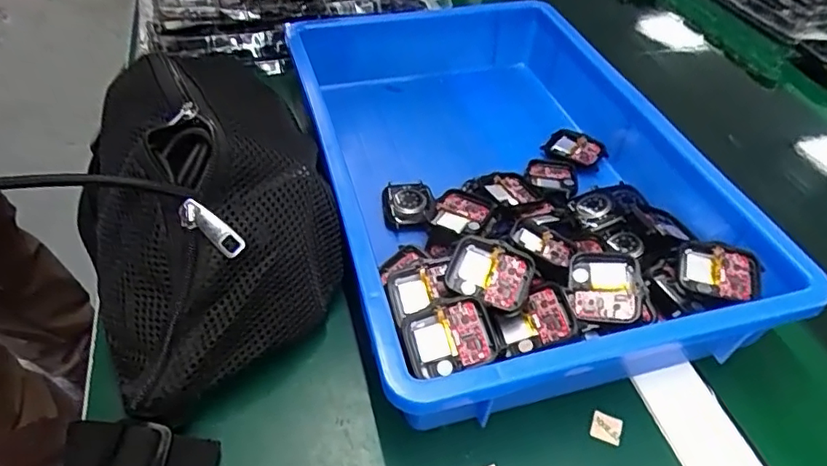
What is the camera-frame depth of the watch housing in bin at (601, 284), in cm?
30.8
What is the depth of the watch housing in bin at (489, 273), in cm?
30.4
